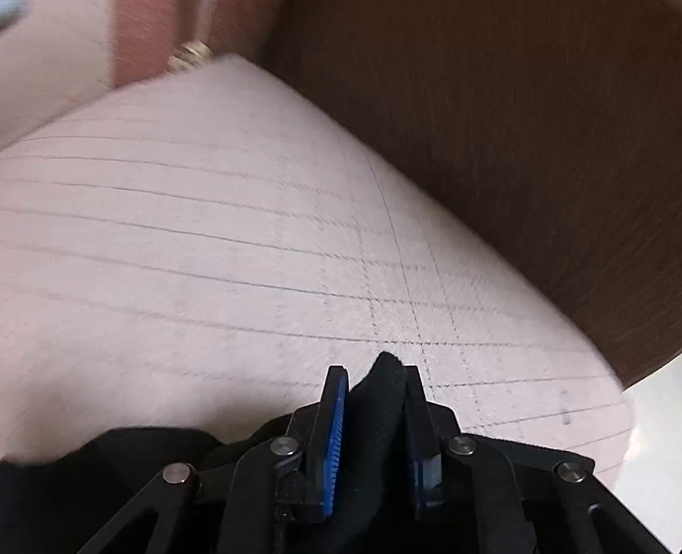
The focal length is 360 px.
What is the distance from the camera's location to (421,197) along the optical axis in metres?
0.376

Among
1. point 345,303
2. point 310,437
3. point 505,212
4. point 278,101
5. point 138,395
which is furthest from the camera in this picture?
point 278,101

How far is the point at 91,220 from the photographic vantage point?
0.752 ft

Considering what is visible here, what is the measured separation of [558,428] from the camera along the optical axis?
258mm

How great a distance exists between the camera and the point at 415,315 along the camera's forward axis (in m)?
0.280

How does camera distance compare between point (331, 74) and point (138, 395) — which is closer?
point (138, 395)

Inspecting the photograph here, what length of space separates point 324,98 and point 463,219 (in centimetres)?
24.6

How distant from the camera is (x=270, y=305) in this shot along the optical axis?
0.803 feet

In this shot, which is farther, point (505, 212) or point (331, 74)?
point (331, 74)

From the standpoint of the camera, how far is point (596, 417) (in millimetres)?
279

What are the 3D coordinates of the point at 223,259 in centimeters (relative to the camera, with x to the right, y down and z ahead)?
(-8.7, -1.3, 25.2)

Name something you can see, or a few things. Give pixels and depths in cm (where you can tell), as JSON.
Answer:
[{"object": "black pants", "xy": [86, 480]}, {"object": "pink quilted sofa seat", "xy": [172, 253], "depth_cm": 24.0}, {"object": "brown sofa backrest", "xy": [550, 115], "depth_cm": 28.0}, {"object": "pale floor", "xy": [664, 428]}]

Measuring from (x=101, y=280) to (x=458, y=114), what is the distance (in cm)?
36.9

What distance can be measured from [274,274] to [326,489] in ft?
0.664

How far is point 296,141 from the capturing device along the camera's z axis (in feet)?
1.179

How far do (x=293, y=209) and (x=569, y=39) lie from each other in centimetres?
31.0

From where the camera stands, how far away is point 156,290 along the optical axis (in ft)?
0.727

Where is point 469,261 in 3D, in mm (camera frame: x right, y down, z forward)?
(128, -16, 342)
